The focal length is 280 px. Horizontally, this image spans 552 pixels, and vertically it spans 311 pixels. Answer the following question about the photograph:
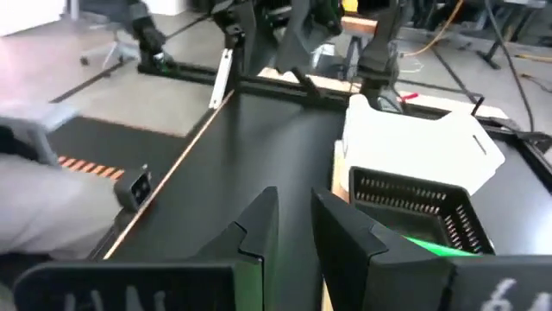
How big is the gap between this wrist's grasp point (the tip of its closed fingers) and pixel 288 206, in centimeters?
35.3

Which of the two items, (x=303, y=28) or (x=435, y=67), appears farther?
(x=435, y=67)

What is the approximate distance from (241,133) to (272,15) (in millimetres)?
344

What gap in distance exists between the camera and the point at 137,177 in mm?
404

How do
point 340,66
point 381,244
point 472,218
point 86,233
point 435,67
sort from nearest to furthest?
1. point 381,244
2. point 472,218
3. point 86,233
4. point 340,66
5. point 435,67

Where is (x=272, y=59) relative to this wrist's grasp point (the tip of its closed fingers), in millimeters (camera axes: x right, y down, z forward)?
(-12, -116, 176)

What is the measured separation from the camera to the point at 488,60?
137.46 inches

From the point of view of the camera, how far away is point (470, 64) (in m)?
3.346

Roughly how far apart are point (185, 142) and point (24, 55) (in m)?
3.159

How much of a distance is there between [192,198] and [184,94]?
2.015m

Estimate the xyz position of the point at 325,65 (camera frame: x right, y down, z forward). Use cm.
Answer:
(43.6, -75.1, 234.8)

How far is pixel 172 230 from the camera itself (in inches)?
15.87

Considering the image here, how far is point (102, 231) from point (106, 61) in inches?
99.28

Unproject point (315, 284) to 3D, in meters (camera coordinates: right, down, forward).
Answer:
(0.053, 0.164, 0.357)

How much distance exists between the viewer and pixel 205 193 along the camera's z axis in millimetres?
463

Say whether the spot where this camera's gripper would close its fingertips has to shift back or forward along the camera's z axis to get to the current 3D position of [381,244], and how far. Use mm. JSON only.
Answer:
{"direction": "back", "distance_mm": 45}

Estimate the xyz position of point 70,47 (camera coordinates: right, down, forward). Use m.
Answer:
(-2.107, -1.115, 2.896)

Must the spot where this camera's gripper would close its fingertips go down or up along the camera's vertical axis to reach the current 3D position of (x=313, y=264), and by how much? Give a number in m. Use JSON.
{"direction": "down", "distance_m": 0.129}

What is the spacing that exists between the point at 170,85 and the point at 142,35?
1810 millimetres

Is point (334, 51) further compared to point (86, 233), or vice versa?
point (334, 51)

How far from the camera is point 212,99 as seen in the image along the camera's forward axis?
0.693m

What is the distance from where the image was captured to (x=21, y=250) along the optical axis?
62.9 centimetres

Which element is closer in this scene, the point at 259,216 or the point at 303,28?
the point at 259,216

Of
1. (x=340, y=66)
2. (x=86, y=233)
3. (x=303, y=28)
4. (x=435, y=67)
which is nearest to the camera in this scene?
(x=303, y=28)

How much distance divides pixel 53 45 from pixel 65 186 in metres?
3.115

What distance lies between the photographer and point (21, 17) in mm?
3023

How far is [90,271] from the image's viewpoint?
0.112 feet
